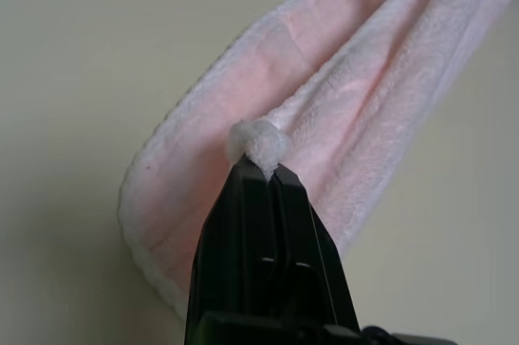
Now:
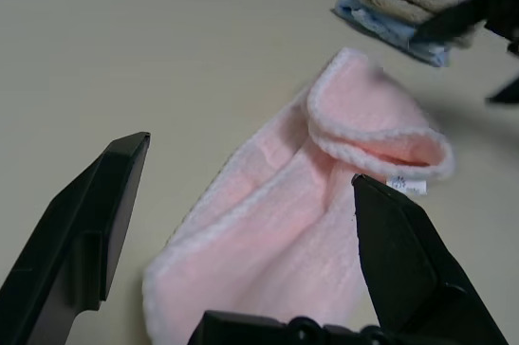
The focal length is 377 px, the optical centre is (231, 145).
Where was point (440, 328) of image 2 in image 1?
on the gripper
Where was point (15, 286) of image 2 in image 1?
on the gripper
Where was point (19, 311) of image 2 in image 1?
on the gripper
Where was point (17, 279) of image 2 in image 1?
on the gripper
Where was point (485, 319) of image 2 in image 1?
on the gripper
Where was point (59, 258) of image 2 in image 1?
on the gripper
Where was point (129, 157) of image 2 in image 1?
on the gripper
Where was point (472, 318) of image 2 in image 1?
on the gripper
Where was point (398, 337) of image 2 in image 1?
on the gripper
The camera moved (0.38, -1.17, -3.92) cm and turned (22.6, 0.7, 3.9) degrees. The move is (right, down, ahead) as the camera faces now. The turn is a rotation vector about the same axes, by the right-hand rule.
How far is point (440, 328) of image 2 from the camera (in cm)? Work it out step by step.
In image 1: it moves with the camera, so can't triangulate
Estimated depth ~ 8.1 cm
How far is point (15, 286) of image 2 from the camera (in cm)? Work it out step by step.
In image 1: it moves with the camera, so can't triangulate
Estimated depth ~ 6.4 cm
